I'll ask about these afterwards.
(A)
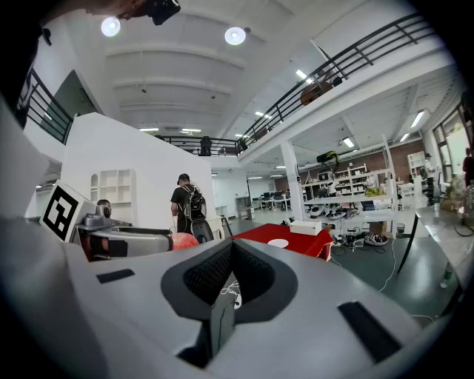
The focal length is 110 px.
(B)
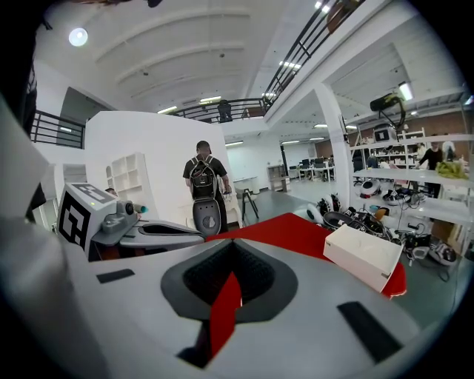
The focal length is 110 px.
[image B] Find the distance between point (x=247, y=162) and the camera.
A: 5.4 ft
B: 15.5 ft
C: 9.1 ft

B

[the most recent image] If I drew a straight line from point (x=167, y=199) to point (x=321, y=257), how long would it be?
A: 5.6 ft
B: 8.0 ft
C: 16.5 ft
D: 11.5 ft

B

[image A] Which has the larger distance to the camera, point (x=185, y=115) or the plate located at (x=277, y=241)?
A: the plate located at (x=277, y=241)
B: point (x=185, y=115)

B

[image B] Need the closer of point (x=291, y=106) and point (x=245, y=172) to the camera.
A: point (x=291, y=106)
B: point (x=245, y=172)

A

